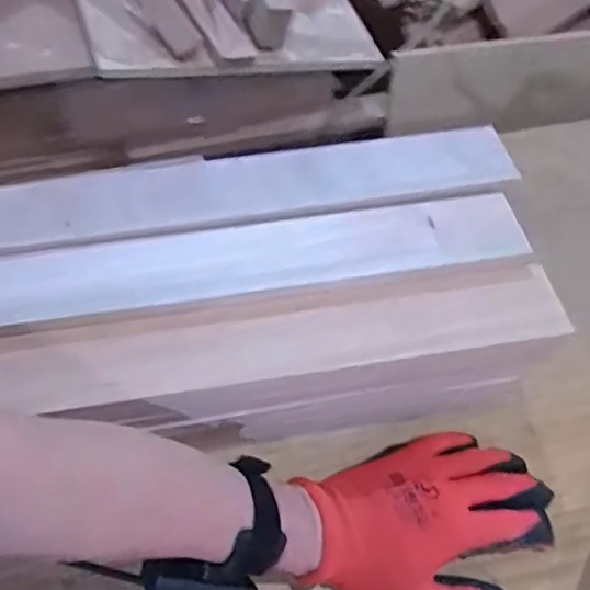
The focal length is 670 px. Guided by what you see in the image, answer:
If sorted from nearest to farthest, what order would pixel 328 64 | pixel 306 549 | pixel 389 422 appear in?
1. pixel 306 549
2. pixel 389 422
3. pixel 328 64

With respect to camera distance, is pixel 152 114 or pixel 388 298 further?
pixel 152 114

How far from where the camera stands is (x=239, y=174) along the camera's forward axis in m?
0.496

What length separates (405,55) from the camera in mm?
1029

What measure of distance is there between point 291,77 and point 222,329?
2.147 ft

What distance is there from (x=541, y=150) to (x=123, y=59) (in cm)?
52.7

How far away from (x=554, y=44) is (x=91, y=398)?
3.073ft

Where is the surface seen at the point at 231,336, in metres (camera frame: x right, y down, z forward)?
(-0.042, 0.027, 0.437)

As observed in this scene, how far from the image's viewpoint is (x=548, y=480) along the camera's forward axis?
0.498 m

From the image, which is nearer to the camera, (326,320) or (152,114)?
(326,320)

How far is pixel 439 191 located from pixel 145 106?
61.8 centimetres

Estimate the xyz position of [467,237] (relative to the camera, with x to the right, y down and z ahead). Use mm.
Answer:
(123, -41, 485)

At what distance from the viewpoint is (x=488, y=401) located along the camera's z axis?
19.93 inches

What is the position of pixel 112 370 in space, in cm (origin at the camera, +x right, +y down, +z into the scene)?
(-11.6, 4.8, 41.8)

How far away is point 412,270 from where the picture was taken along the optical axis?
0.472 metres

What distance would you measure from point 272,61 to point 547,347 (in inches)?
25.53

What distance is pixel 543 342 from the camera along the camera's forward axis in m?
0.458

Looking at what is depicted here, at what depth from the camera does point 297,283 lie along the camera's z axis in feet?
1.508

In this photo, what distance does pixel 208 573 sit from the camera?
0.394 meters

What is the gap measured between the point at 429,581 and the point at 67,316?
0.288m

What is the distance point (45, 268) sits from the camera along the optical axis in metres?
0.455

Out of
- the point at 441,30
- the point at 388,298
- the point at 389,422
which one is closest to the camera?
the point at 388,298
